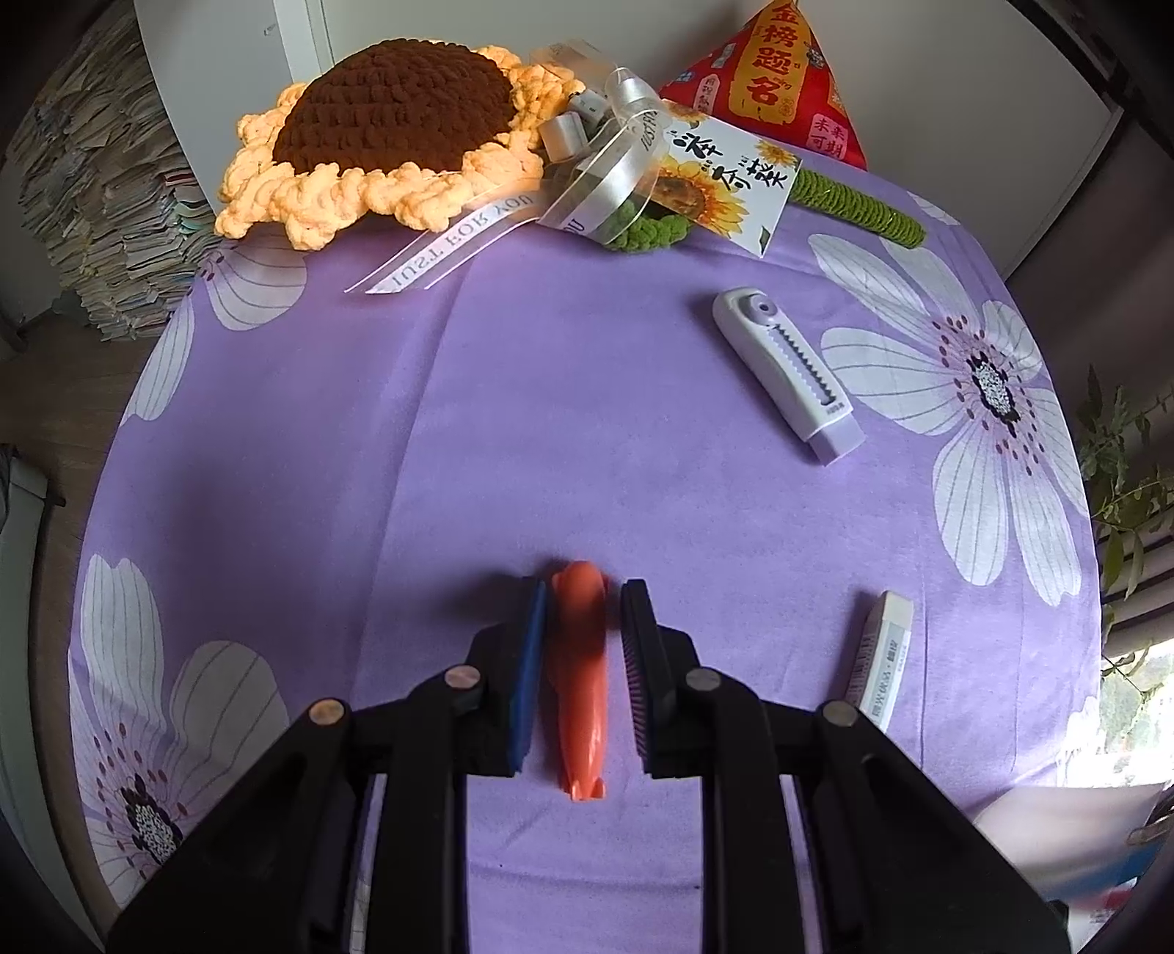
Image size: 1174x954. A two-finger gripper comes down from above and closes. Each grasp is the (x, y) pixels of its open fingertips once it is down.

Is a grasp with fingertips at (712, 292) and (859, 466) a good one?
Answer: Yes

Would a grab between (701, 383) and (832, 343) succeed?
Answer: Yes

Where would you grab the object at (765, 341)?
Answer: [[723, 403], [831, 347]]

